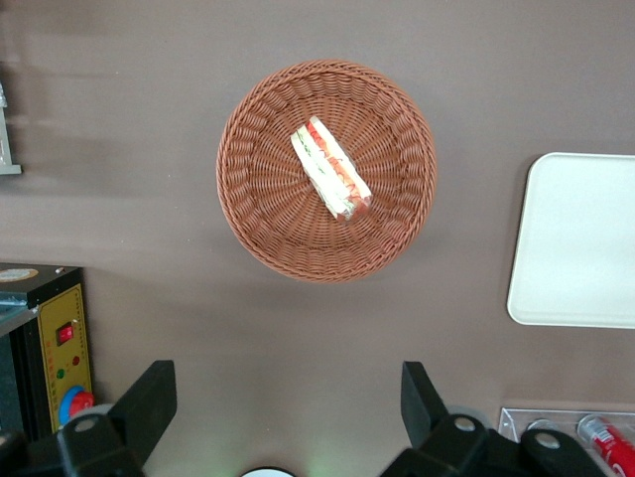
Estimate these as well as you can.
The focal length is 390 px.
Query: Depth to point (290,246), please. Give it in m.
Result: The camera is 0.573 m from point (290,246).
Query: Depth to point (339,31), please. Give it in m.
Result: Somewhere near 0.522 m.
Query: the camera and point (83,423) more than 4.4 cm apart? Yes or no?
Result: Yes.
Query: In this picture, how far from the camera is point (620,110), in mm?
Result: I'd say 540 mm.
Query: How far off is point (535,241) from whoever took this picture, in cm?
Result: About 58.6 cm from the camera.
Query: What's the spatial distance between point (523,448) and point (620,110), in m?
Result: Best guess: 0.627 m.
